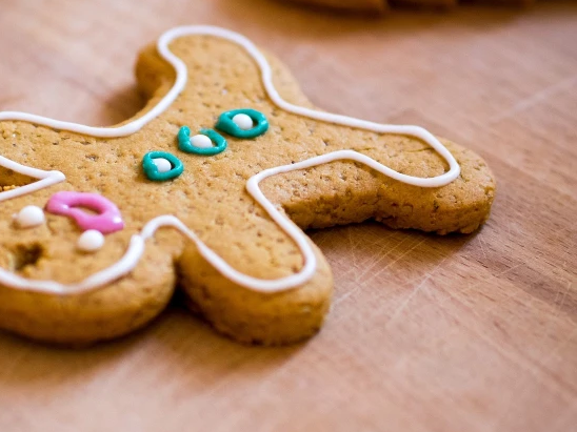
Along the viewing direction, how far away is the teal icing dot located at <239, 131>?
21 cm
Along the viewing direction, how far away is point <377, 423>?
18 cm
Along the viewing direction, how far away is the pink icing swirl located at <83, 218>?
19 cm
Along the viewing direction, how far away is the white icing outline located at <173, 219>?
20 cm
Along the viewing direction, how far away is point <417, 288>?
20 cm
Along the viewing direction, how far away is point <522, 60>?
25 cm
